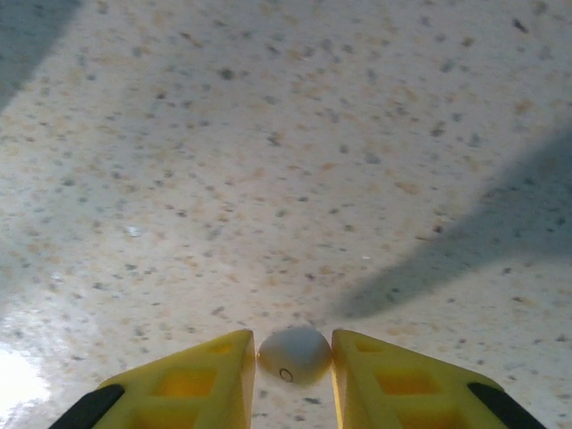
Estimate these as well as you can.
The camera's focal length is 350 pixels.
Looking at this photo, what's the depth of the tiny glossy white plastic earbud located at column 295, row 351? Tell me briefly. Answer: About 3.6 inches from the camera.
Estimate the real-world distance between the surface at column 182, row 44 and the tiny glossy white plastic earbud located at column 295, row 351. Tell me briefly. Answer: Straight line: 3.7 inches.
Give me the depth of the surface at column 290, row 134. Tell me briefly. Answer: 4.1 inches, roughly.
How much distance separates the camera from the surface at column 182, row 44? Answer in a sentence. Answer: The depth is 4.1 inches.
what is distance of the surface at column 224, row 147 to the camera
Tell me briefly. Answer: Around 4.3 inches.
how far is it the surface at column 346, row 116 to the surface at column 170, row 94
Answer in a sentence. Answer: That's roughly 2.2 inches.
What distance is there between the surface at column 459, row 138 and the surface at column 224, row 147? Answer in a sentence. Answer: I'd say 2.7 inches.
